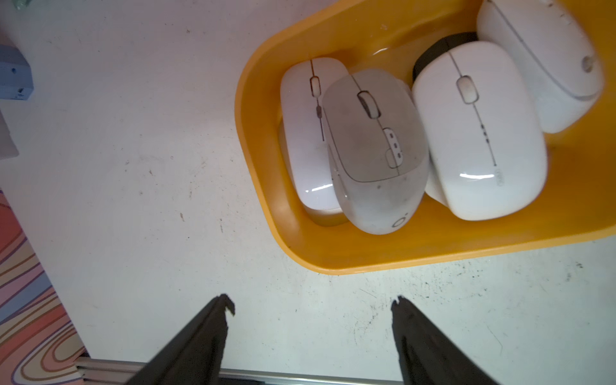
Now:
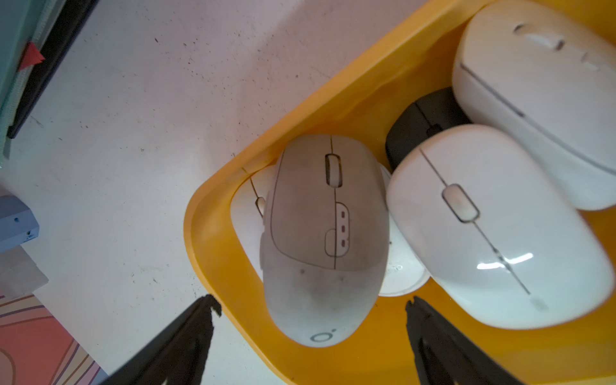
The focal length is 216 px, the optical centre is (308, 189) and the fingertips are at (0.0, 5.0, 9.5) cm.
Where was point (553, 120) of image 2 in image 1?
[538, 46]
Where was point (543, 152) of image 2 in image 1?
[526, 70]
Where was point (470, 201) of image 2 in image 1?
[474, 87]
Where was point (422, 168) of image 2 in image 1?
[446, 64]
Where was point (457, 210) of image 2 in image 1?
[464, 93]
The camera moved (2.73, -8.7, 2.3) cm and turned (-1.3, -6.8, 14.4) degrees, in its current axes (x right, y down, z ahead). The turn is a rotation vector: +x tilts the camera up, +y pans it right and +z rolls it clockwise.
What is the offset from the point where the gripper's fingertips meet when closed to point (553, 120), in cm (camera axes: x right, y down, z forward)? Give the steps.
In image 1: (538, 46)
Lens distortion: small
With the camera's turn undone = (538, 46) rotated by (1.3, 6.8, -14.4) degrees = (552, -47)
Shift in y = -47 − 120 = -167 px
Pixels from centre = -47 − 189 = -236 px
Depth = (focal length × move down − pixels from centre × move ahead) / shift = (216 × (-8.7) − (-236) × 2.3) / (-167) = (-1879.2 − (-542.8)) / (-167) = -1336.4 / (-167) = 8.0 cm
Right of the camera ≈ 9.2 cm
Down from the camera ≈ -2.4 cm
Offset = (right, down, depth) − fingertips = (9.2, -2.4, 8.0) − (0.0, 5.0, 9.5) = (9.2, -7.4, -1.5) cm
Between the fingers? no
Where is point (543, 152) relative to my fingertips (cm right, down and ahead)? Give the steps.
In image 1: (526, 70)
Lens distortion: small
With the camera's turn undone = (526, 70) rotated by (1.3, 6.8, -14.4) degrees = (544, -15)
Shift in y = -15 − 152 = -167 px
Pixels from centre = -15 − 189 = -204 px
Depth = (focal length × move down − pixels from centre × move ahead) / shift = (216 × (-8.7) − (-204) × 2.3) / (-167) = (-1879.2 − (-469.2)) / (-167) = -1410 / (-167) = 8.4 cm
Right of the camera = (x − centre x) × depth / focal length = (543 − 308) × 8.4 / 216 = 9.1 cm
Down from the camera = (y − centre y) × depth / focal length = (152 − 189) × 8.4 / 216 = -1.4 cm
Offset = (right, down, depth) − fingertips = (9.1, -1.4, 8.4) − (0.0, 5.0, 9.5) = (9.1, -6.4, -1.1) cm
Between the fingers? no
